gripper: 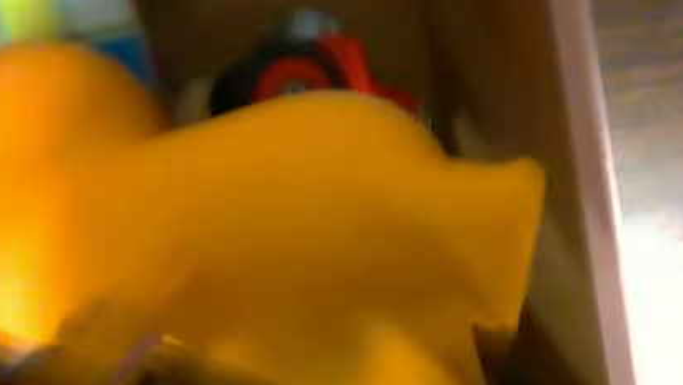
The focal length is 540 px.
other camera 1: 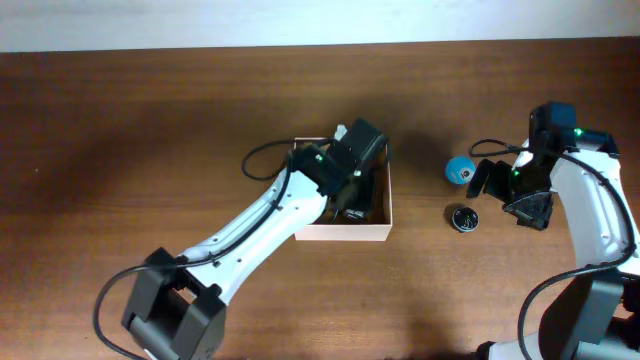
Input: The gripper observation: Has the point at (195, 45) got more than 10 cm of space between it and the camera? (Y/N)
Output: Y
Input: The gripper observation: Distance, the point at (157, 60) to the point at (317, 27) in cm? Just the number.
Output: 7.9
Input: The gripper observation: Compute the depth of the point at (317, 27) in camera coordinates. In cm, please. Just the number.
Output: 15.9
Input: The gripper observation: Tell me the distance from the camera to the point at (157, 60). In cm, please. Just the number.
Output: 20.6
